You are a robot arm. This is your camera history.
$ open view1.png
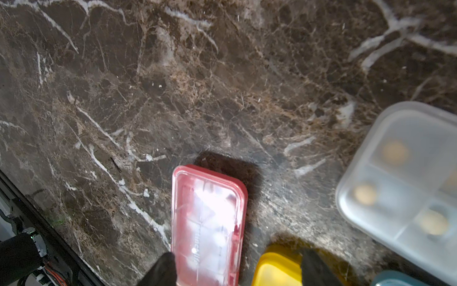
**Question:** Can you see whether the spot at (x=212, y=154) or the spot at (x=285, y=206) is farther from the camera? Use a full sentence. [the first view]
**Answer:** Of the two, the spot at (x=212, y=154) and the spot at (x=285, y=206), the farther is the spot at (x=212, y=154).

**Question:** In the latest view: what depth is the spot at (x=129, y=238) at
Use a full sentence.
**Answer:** In camera coordinates, the spot at (x=129, y=238) has a depth of 26.4 centimeters.

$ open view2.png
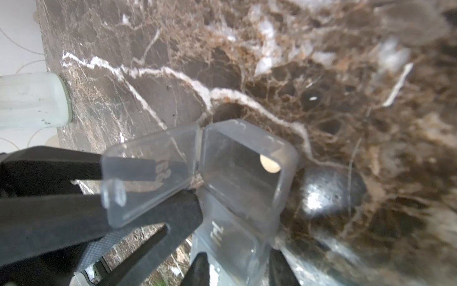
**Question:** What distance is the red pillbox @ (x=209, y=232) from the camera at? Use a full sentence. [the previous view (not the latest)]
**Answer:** From the lens, the red pillbox @ (x=209, y=232) is about 16.8 centimeters away.

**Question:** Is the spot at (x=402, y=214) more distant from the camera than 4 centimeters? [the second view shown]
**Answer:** yes

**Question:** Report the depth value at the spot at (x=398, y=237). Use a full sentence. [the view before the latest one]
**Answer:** From where the picture was taken, the spot at (x=398, y=237) is about 10.9 centimeters away.

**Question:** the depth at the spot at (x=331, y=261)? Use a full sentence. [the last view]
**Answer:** Relative to the camera, the spot at (x=331, y=261) sits at a depth of 8.7 centimeters.

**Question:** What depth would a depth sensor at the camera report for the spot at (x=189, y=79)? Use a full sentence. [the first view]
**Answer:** In camera coordinates, the spot at (x=189, y=79) has a depth of 17.8 centimeters.

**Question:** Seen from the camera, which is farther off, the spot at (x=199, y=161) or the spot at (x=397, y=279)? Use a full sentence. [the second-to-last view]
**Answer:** When the spot at (x=199, y=161) and the spot at (x=397, y=279) are compared by camera distance, the farther is the spot at (x=199, y=161).

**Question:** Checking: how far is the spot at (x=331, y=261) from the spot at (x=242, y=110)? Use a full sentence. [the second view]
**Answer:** The estimated distance from the spot at (x=242, y=110) to the spot at (x=331, y=261) is 7.3 centimeters.

